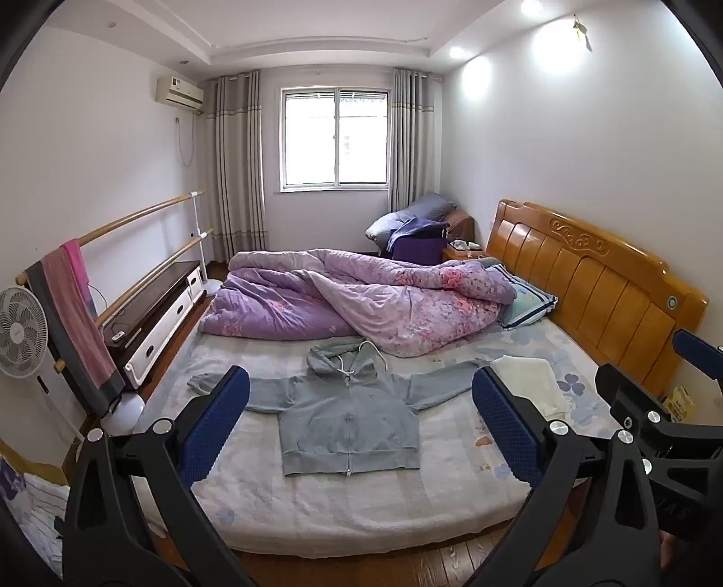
larger camera distance the surface at column 257, row 389 or the surface at column 461, row 486: surface at column 257, row 389
the bed located at column 361, row 506 depth (from camera) (cm): 53.1
light blue-grey zip hoodie position in the image: column 348, row 419
